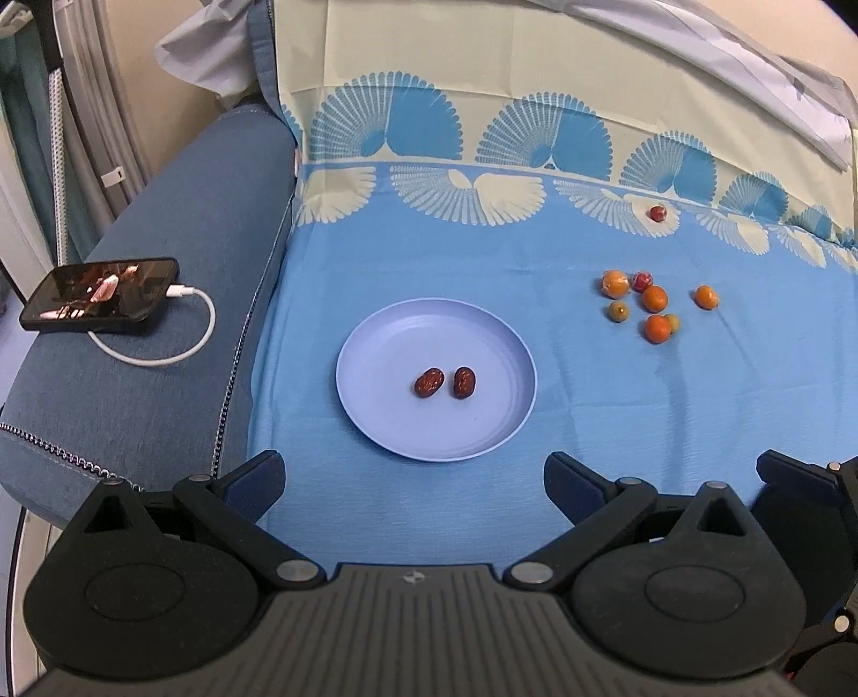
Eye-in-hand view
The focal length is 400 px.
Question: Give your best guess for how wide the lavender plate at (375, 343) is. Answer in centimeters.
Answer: 20cm.

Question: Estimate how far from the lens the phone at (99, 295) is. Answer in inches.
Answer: 10in.

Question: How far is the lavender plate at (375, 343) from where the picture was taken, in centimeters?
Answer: 43cm.

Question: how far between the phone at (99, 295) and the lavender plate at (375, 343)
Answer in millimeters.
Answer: 285mm.

